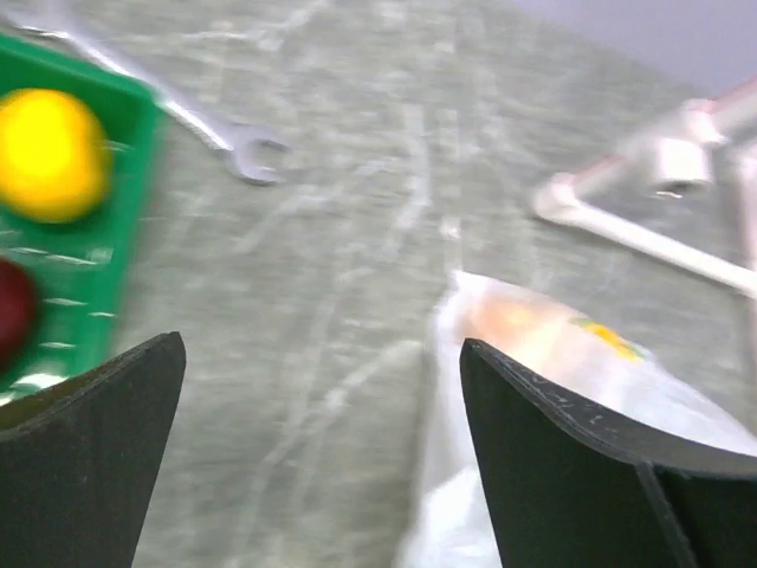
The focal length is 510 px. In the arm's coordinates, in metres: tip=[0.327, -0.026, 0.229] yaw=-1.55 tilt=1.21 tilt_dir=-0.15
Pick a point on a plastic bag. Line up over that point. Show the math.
Plastic bag: at (495, 312)
Spot straight below the gripper: (195, 397)
Gap right in the image ≈ 0.221 m
Gap up in the image ≈ 0.072 m
Image right, in the arm's axes = (cos(yaw), sin(yaw)) = (cos(-1.55), sin(-1.55)) = (0.021, -1.000)
Image up, in the arm's axes = (-sin(yaw), cos(yaw)) = (1.000, 0.021)
Move = gap right · image right + gap up · image up = 0.221 · (0.021, -1.000) + 0.072 · (1.000, 0.021) = (0.077, -0.219) m
Target = tip + move = (0.327, -0.026) + (0.077, -0.219) = (0.404, -0.245) m
Length of the move = √(0.077² + (-0.219)²) = 0.232 m
Already lined up (within 0.02 m)? 0.232 ≥ 0.02, so no
